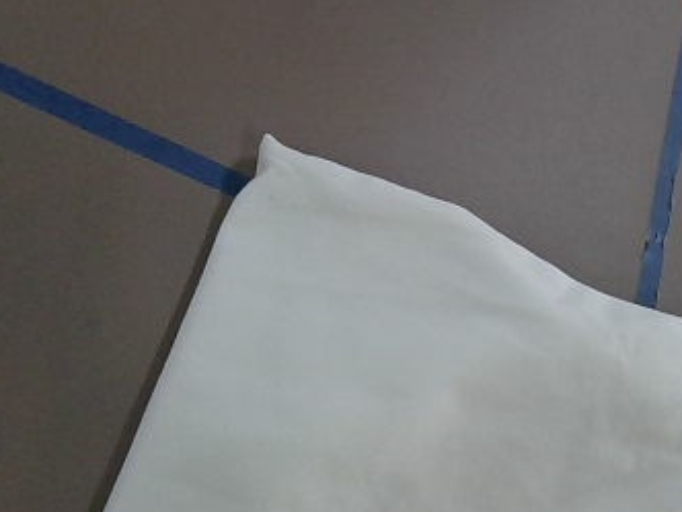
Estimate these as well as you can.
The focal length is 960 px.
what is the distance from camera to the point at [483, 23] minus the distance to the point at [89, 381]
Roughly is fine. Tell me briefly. The point at [483, 23] sits 10 cm further back.
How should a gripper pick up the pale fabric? Pinch it gently by a corner.
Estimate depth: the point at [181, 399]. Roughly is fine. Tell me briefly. 31 cm or so.
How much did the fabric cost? The photo can't tell me its price.
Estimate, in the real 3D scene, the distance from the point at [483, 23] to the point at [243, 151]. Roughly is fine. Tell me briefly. Around 13 cm.
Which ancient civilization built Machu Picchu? The Inca.
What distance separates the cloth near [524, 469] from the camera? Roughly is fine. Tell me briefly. Close to 34 cm.
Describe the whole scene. A piece of plain, pale fabric lies on a brownish-grey surface, with one corner pointing up. Strips of blue tape run along the surface at the left and right, each meeting the edge of the fabric.
